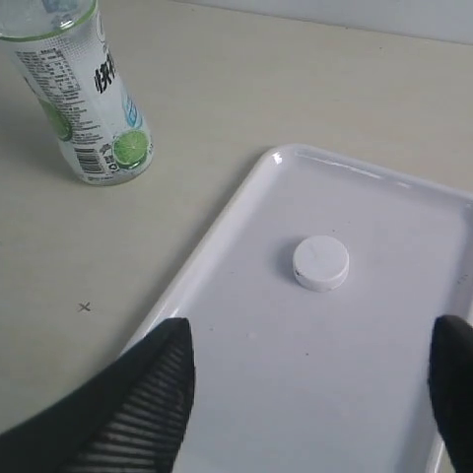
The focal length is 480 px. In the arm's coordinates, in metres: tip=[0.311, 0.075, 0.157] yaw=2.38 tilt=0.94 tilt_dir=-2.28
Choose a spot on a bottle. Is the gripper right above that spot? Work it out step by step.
Bottle: at (54, 38)
Where the gripper would land: (324, 459)
Gap right in the image: about -0.162 m
Gap up in the image: about 0.221 m
Image right, in the arm's axes = (cos(yaw), sin(yaw)) = (cos(2.38), sin(2.38)) = (-0.724, 0.690)
Image up, in the arm's axes = (-sin(yaw), cos(yaw)) = (-0.690, -0.724)
Move = gap right * image right + gap up * image up = -0.162 * (-0.724, 0.690) + 0.221 * (-0.690, -0.724) = (-0.035, -0.272) m
Goal = tip + move = (0.311, 0.075) + (-0.035, -0.272) = (0.276, -0.197) m
Distance to move = sqrt((-0.035)^2 + (-0.272)^2) = 0.274 m
Lined up (within 0.02 m)? 0.274 >= 0.02, so no
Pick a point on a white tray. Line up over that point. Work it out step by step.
White tray: at (312, 386)
Where the gripper would land: (324, 459)
Gap right in the image: about -0.007 m
Gap up in the image: about 0.040 m
Image right, in the arm's axes = (cos(yaw), sin(yaw)) = (cos(2.38), sin(2.38)) = (-0.724, 0.690)
Image up, in the arm's axes = (-sin(yaw), cos(yaw)) = (-0.690, -0.724)
Move = gap right * image right + gap up * image up = -0.007 * (-0.724, 0.690) + 0.040 * (-0.690, -0.724) = (-0.023, -0.034) m
Goal = tip + move = (0.311, 0.075) + (-0.023, -0.034) = (0.288, 0.041) m
Distance to move = sqrt((-0.023)^2 + (-0.034)^2) = 0.041 m
Lined up to begin with (within 0.02 m)? 0.041 >= 0.02, so no
